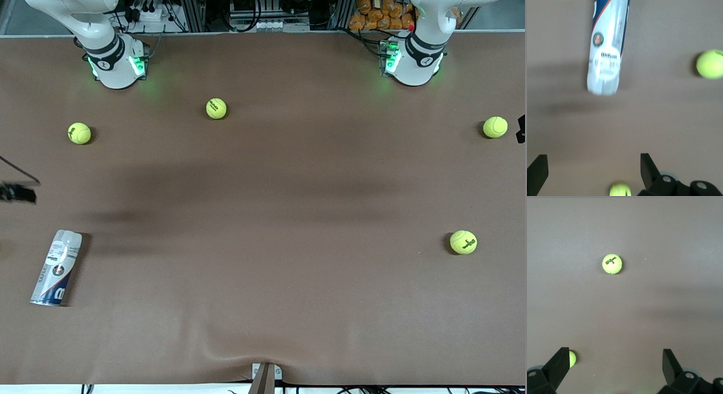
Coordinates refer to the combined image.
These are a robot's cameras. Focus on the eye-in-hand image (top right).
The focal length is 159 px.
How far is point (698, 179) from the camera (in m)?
0.51
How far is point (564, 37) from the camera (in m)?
0.38
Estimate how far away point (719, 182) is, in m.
0.52
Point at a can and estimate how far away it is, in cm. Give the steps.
Position in the image: (608, 53)
Opposite edges: (590, 45), (623, 48)
Span in pixels = √((623 − 590)² + (48 − 45)²) = 33 px
Actual span ≈ 7.0 cm
Distance = focal length × actual span / span in pixels = 159 × 7.0 / 33 = 33.7 cm
